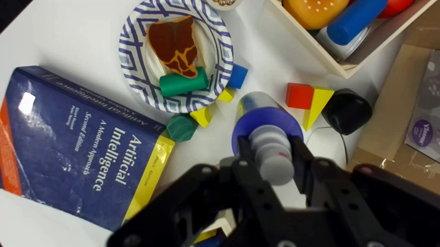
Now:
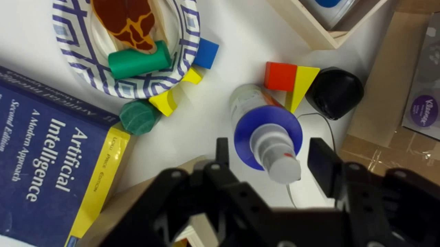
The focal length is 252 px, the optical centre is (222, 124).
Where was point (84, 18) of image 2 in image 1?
[141, 47]
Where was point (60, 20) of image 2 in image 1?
[124, 51]
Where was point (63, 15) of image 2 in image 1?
[126, 47]
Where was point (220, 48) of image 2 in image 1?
[249, 71]
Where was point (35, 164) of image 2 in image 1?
[101, 162]
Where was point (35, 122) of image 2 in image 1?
[103, 129]
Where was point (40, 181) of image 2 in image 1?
[103, 175]
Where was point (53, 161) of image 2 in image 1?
[114, 160]
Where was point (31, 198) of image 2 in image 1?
[96, 188]
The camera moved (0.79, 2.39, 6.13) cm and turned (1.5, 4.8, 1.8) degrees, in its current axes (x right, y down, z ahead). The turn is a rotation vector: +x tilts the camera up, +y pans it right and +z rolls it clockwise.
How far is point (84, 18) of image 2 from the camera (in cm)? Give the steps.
Same point in image 1: (141, 47)
Lens distortion: small
With the camera's turn undone = (141, 47) rotated by (-1.5, -4.8, -1.8) degrees = (115, 55)
Parallax in y = 55 − 18 = 37 px
Pixels from centre = 55 − 124 = -69 px
Depth = (focal length × move down − pixels from centre × move ahead) ÷ parallax = (252 × 2.39 − (-69) × 6.13) ÷ 37 = (602.28 − (-422.97)) ÷ 37 = 1025.25 ÷ 37 = 27.7 cm
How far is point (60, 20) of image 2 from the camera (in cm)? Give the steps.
Same point in image 1: (124, 51)
Lens distortion: small
With the camera's turn undone = (124, 51) rotated by (-1.5, -4.8, -1.8) degrees = (97, 59)
Parallax in y = 59 − 20 = 39 px
Pixels from centre = 59 − 124 = -65 px
Depth = (focal length × move down − pixels from centre × move ahead) ÷ parallax = (252 × 2.39 − (-65) × 6.13) ÷ 39 = (602.28 − (-398.45)) ÷ 39 = 1000.73 ÷ 39 = 25.7 cm
